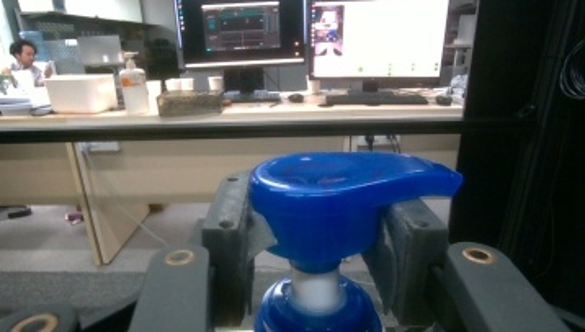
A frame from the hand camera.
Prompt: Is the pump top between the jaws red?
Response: No, the pump top between the jaws is blue.

Prompt: Tell me how far into the scene the point at x=477, y=226 sits, measured from the camera. (in cm) A rough figure will do.
Response: 122 cm

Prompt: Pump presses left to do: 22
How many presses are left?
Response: There are 22 pump presses left to do.

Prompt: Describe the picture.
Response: A gripper's dark jaws are around a blue pump top, with a desk holding two lit monitors, a pump bottle and a white container behind it, and a person at the far left.

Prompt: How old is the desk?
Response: The photo doesn't show how old the desk is.

Prompt: Ranking the point at x=566, y=4 and the seated person at x=23, y=58 by distance from the camera, which comes out farther?
Response: The seated person at x=23, y=58

